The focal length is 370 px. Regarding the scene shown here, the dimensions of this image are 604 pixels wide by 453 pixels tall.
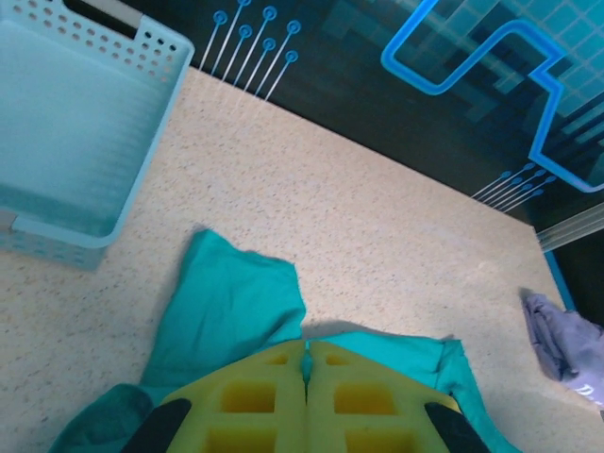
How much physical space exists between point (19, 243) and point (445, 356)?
51.3cm

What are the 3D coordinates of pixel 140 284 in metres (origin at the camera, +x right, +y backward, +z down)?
(-0.157, -0.356, 0.057)

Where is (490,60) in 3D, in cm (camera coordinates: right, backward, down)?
(28.0, -54.1, -24.5)

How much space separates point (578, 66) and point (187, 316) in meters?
0.651

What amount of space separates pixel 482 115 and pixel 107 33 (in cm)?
57.3

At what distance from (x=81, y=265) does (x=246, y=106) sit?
34.4 cm

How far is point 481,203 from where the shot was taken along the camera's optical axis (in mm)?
813

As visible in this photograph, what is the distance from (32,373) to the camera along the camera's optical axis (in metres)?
0.282

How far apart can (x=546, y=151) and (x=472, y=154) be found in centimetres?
13.9

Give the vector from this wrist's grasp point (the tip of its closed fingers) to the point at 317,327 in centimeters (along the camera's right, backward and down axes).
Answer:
(1.7, -34.5, 8.7)

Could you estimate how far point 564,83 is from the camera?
57.1 cm

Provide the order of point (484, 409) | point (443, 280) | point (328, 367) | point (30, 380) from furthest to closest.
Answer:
point (443, 280) → point (484, 409) → point (30, 380) → point (328, 367)

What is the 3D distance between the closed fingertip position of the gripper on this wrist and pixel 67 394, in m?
0.287

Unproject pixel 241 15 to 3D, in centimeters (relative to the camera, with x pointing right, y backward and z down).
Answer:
(-8.2, -49.0, -28.3)

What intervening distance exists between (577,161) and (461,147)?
9.53 inches

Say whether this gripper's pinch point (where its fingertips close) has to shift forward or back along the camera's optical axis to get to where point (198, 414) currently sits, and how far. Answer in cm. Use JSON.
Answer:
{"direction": "back", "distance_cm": 3.4}

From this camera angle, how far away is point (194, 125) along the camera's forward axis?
49.0 cm

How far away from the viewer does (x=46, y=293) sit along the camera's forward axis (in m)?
0.312

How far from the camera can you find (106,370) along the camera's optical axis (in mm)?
308

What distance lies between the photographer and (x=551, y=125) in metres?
0.640

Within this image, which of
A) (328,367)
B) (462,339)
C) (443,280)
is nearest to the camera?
(328,367)

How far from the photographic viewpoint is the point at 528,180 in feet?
2.490

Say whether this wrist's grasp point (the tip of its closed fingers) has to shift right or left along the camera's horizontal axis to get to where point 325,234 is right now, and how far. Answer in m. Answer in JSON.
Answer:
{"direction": "right", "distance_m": 0.031}

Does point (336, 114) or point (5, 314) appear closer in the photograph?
point (5, 314)

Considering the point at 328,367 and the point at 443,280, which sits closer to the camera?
the point at 328,367

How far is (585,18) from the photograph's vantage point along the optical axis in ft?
1.613

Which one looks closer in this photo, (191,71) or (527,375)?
(191,71)
